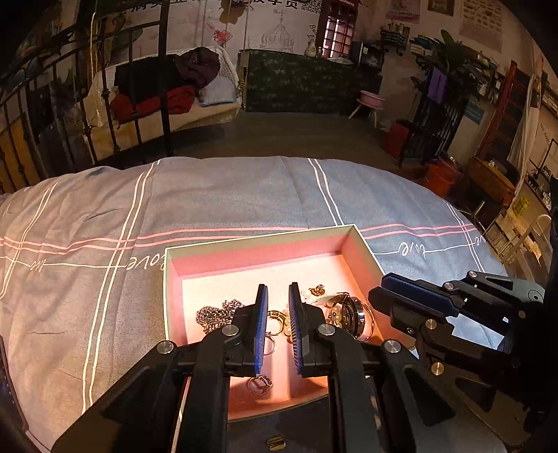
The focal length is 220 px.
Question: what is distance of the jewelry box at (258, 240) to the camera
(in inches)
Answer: About 8 inches

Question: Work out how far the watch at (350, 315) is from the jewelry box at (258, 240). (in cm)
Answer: About 11 centimetres

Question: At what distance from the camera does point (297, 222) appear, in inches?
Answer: About 11 inches

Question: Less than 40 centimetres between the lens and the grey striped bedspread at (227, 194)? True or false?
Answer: True

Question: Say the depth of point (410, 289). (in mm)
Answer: About 118 millimetres

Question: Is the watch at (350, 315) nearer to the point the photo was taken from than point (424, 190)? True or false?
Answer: True

